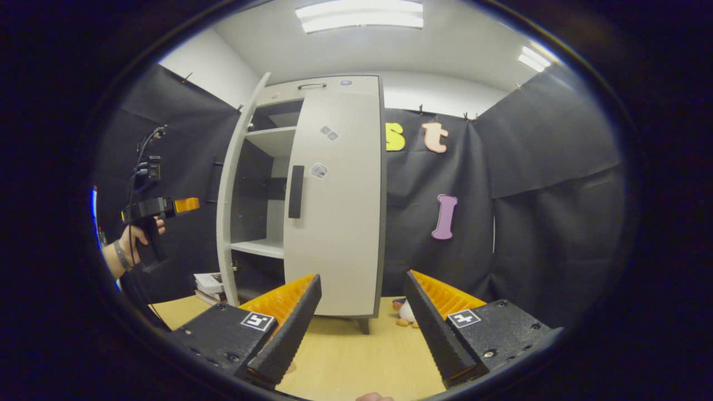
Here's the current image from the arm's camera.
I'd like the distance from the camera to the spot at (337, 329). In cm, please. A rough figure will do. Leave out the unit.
55
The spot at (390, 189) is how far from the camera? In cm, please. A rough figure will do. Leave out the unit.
103
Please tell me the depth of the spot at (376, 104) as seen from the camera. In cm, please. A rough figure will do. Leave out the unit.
52
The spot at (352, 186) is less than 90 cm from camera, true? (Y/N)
Y
